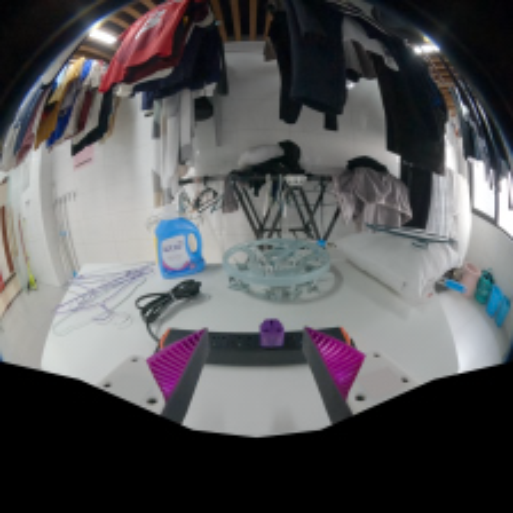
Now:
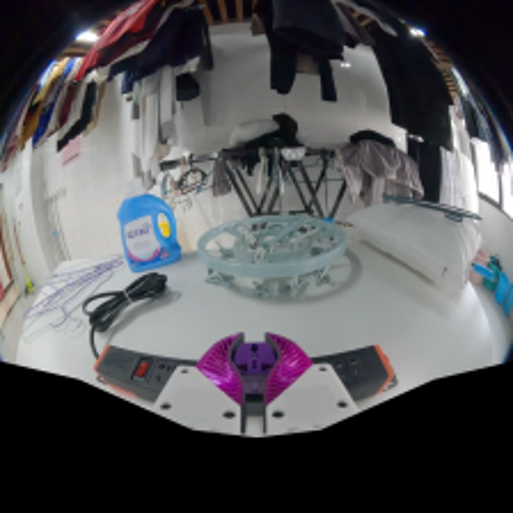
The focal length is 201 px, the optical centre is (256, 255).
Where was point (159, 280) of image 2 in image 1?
[195, 285]
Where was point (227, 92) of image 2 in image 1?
[238, 114]
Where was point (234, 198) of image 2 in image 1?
[241, 215]
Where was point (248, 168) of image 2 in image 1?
[255, 189]
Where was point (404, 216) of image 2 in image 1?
[377, 243]
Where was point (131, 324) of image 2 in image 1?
[175, 316]
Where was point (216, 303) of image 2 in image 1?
[238, 302]
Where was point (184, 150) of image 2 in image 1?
[198, 169]
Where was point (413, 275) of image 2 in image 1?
[383, 288]
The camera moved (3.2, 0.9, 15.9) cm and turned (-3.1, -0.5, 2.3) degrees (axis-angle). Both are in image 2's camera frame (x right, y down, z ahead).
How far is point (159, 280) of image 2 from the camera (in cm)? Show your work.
Same point in image 1: (195, 285)
Lens distortion: too large to triangulate
Estimated depth: about 33.8 cm
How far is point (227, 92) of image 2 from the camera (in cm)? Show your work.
Same point in image 1: (238, 114)
Lens distortion: too large to triangulate
Estimated depth: about 112.3 cm
